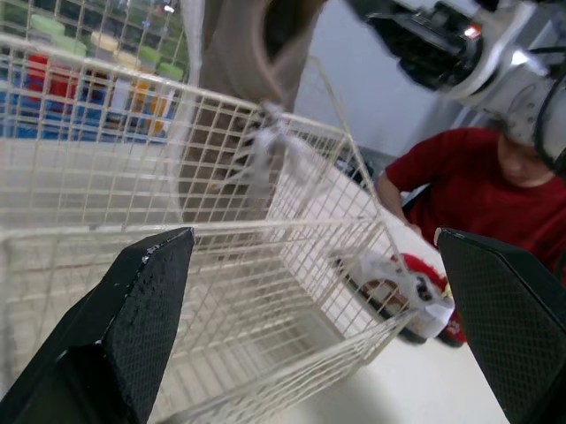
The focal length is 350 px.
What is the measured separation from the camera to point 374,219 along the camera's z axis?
26.7 centimetres

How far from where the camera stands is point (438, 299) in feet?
1.335

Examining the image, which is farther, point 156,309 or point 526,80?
point 526,80

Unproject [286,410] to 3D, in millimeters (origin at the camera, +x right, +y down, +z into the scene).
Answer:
(1, 151, 262)

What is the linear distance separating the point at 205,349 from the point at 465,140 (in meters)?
0.872

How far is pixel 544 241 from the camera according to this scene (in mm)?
853

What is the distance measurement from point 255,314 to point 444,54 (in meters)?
0.269

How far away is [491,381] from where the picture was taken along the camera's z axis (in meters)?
0.076

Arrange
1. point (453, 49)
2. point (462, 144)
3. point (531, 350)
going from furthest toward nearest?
point (462, 144), point (453, 49), point (531, 350)

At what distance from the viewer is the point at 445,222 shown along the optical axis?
0.933 meters

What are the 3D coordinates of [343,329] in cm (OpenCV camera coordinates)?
(6.3, 12.5, 37.1)

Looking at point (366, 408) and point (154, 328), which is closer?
point (154, 328)

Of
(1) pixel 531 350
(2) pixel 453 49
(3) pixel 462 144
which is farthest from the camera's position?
(3) pixel 462 144

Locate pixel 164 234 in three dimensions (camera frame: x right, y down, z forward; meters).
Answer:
(-0.031, 0.006, 0.089)

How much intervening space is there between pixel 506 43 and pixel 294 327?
0.966 ft

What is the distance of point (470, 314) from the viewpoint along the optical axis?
0.277 feet

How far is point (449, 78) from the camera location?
26.8 cm

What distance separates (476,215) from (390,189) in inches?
9.71

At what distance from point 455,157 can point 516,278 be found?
0.948 meters

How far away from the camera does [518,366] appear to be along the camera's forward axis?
68 millimetres

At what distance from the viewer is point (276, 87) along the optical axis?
0.253 m

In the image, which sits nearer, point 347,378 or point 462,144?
point 347,378
